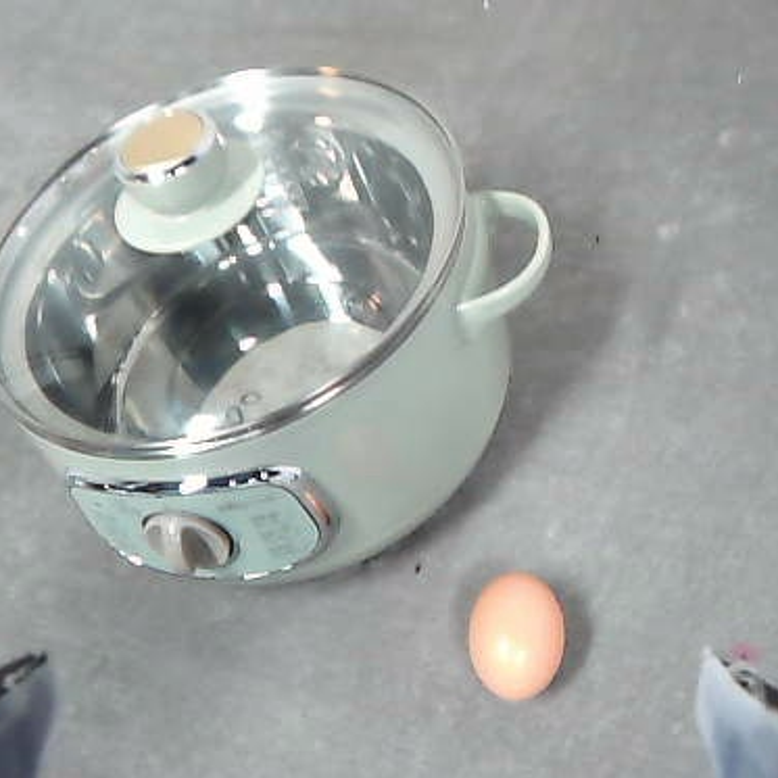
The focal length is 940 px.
**Keeping the lid visible while masking the egg @ (518,630), from which side of the image should a card slide in: left or right?**
right

**Counting items across the picture from one side, which side, left or right, should you count from for the lid to be counted after the egg @ (518,630)?**
right

**Once the picture is rotated 180 degrees, which would have the larger top-origin y pixel value, the lid or the egg @ (518,630)?**
the lid

